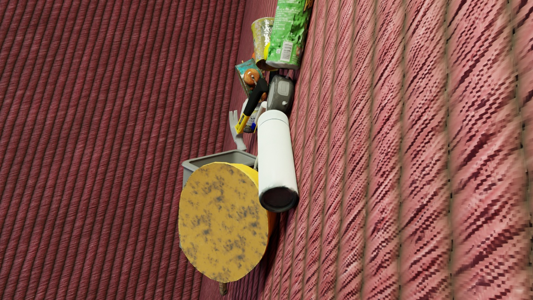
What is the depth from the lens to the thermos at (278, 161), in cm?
71.0
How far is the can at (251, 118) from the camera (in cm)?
122.5
